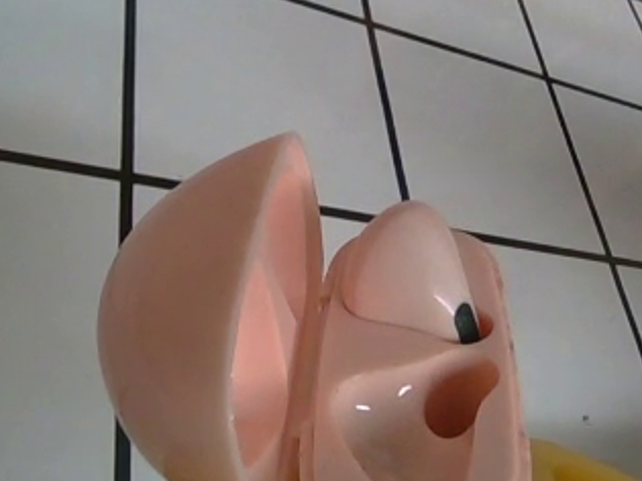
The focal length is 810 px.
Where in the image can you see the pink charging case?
(355, 416)

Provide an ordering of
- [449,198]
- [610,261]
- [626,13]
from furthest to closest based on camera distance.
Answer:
[626,13], [610,261], [449,198]

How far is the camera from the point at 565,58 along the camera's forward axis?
39.7cm

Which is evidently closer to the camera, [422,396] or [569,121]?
[422,396]

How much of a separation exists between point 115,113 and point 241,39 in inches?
2.54

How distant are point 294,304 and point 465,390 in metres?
0.020

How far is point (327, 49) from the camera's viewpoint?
1.027 ft

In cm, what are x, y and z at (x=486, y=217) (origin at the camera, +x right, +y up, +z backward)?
(6.4, 0.9, -30.6)

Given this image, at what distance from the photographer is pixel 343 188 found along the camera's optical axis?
279mm

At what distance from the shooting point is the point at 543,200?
0.328m

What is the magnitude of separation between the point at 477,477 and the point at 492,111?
0.287 meters

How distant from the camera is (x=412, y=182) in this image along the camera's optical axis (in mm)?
297

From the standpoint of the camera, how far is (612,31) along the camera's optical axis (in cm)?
43.7

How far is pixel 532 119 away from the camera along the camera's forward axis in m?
0.355

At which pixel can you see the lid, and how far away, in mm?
[200,316], 72 mm

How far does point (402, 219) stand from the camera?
95 mm

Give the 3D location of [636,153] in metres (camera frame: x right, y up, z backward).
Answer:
(0.155, 0.042, -0.381)

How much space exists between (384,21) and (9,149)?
0.173m

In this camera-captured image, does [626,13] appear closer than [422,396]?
No
